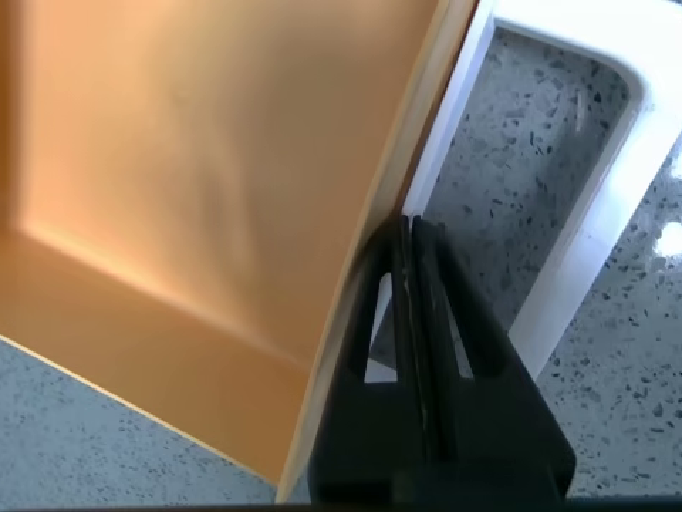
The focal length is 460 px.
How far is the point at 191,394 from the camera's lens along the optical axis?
18.2 cm

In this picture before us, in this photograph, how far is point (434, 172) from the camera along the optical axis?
15.6 centimetres

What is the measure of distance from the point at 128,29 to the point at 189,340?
0.427 feet

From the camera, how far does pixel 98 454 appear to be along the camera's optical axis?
289 millimetres

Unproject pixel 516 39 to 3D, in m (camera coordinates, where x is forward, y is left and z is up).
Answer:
(0.141, -0.056, 0.069)

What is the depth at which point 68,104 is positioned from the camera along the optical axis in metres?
0.210

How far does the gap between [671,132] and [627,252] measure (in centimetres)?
4.0

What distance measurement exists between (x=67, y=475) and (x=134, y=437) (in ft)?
0.263

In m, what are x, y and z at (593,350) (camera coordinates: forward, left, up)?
(0.160, -0.091, -0.034)

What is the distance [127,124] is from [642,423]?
0.239m

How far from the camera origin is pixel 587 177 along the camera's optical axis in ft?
0.474

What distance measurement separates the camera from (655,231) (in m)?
0.141

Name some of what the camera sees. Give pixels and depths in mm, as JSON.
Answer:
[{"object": "white rectangular loop handle", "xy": [623, 185], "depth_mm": 137}]

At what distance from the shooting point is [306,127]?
6.83 inches

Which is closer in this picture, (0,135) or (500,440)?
(500,440)

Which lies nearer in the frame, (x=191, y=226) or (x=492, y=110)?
(x=492, y=110)

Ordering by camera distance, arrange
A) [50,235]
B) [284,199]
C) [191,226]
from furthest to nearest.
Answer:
[50,235] → [191,226] → [284,199]

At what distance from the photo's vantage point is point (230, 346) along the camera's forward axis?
20.6cm
